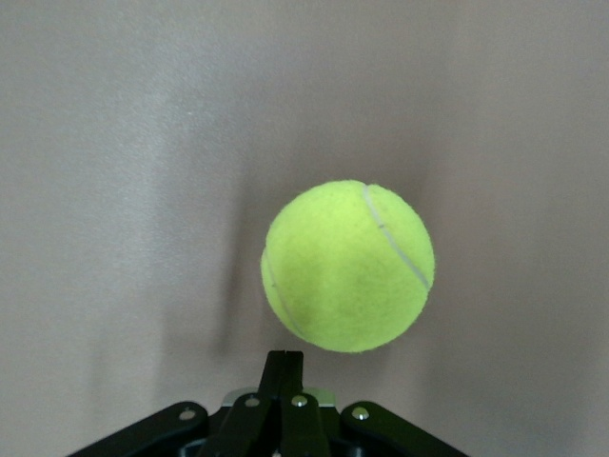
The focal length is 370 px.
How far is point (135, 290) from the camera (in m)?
0.149
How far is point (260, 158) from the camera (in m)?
0.152
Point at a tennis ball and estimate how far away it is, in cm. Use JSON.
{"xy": [347, 264], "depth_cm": 11.4}
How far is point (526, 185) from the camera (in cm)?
17.4
